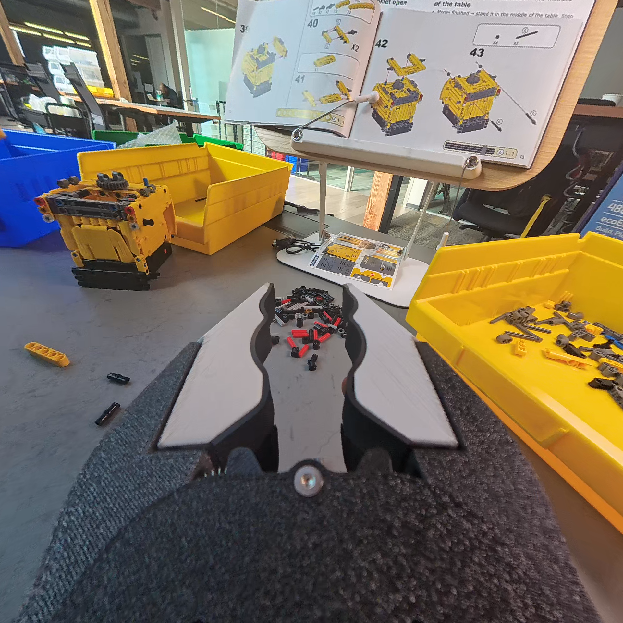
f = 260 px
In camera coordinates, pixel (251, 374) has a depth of 0.080 metres.
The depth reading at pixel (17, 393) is 0.191 metres.
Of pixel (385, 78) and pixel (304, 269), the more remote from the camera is pixel (304, 269).
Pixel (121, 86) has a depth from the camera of 4.069 metres.
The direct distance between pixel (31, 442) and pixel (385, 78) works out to 0.437 metres.
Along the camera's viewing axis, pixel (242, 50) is 0.322 metres out.
